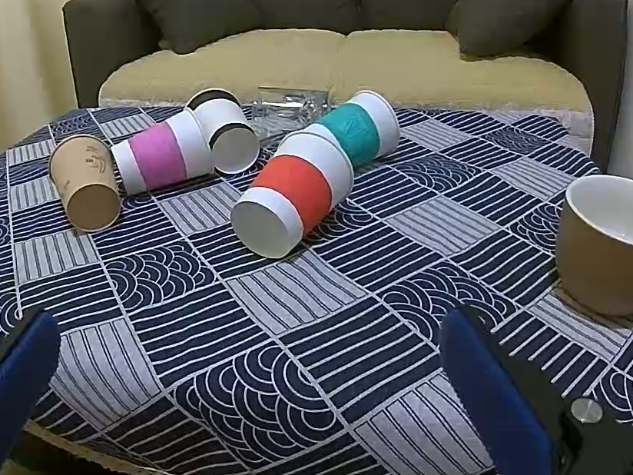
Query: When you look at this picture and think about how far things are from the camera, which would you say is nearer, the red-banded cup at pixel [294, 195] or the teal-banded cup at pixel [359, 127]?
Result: For the red-banded cup at pixel [294, 195] versus the teal-banded cup at pixel [359, 127], closer to the camera is the red-banded cup.
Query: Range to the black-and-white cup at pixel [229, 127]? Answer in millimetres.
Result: In this image, the depth of the black-and-white cup at pixel [229, 127] is roughly 479mm.
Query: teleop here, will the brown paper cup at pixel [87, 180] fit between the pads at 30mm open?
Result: no
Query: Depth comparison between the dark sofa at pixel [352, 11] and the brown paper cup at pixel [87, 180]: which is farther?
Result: Of the two, the dark sofa at pixel [352, 11] and the brown paper cup at pixel [87, 180], the farther is the dark sofa.
